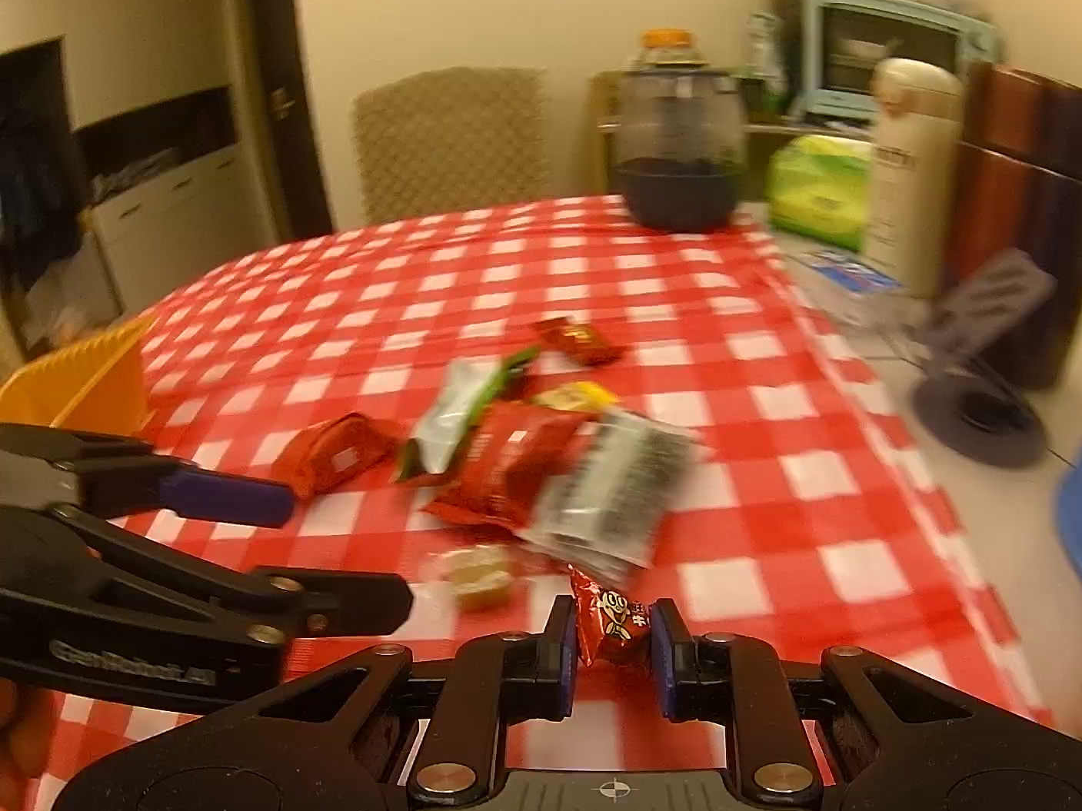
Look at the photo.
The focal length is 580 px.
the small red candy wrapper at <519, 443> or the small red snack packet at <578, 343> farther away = small red snack packet
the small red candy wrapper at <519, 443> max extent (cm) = 6
